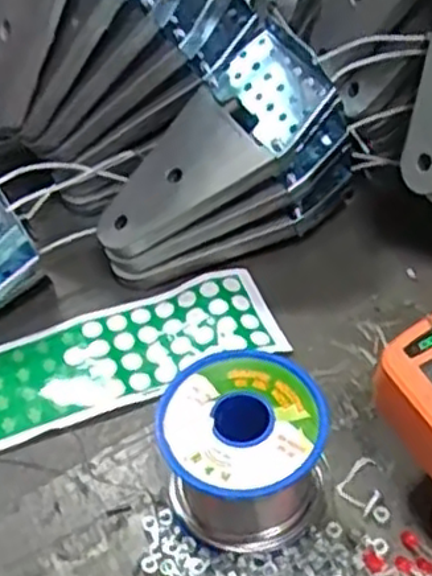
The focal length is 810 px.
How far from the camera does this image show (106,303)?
17.08 inches

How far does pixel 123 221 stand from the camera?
0.431 metres

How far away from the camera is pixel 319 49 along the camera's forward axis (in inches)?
17.37

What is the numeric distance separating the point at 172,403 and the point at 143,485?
0.065 metres

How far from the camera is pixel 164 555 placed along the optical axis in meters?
0.337

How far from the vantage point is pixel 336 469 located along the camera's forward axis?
361 mm

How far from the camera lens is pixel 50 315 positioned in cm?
43.6

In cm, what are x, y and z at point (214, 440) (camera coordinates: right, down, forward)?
(-0.1, 5.9, 30.6)

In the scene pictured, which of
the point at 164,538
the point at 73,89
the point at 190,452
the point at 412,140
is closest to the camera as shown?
the point at 190,452

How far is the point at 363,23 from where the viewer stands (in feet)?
1.363

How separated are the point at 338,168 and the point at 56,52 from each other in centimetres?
15.8

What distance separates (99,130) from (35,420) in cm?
16.5

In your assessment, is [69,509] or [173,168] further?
[173,168]

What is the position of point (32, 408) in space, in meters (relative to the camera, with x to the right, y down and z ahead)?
(-0.089, 0.059, 0.395)

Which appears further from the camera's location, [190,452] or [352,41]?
[352,41]

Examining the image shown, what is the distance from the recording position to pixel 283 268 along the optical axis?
464 millimetres

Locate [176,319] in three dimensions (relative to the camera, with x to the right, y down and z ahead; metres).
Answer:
(-0.021, 0.017, 0.426)

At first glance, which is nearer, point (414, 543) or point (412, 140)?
point (414, 543)

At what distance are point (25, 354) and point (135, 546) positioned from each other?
121 millimetres

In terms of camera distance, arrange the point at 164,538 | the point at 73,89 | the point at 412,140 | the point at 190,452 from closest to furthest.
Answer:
1. the point at 190,452
2. the point at 164,538
3. the point at 412,140
4. the point at 73,89

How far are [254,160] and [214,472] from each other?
0.171 metres

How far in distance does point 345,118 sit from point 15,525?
26.2 cm

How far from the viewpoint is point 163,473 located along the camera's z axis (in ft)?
1.205
